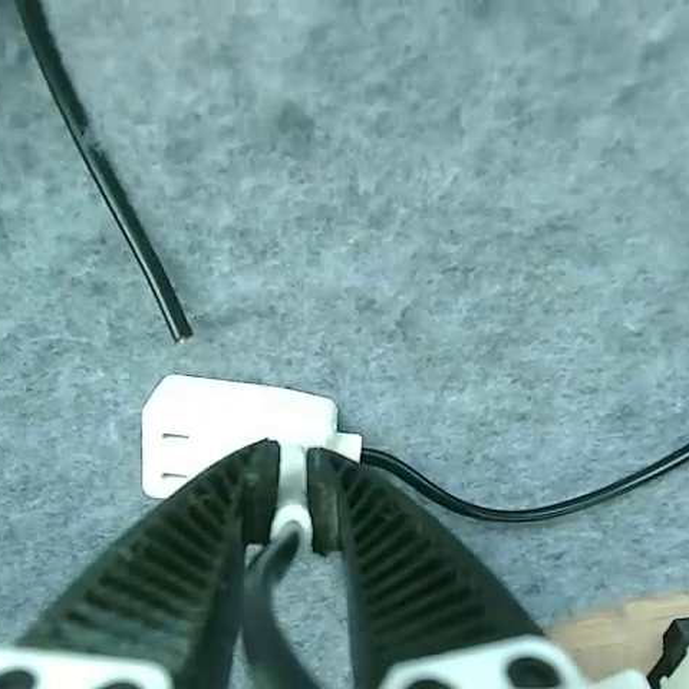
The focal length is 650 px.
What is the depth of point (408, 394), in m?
0.17
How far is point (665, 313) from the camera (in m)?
0.16
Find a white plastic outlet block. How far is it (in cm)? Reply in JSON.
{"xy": [226, 422], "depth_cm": 16.5}
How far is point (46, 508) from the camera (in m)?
0.19
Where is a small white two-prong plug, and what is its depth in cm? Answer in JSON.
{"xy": [284, 521], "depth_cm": 11.7}
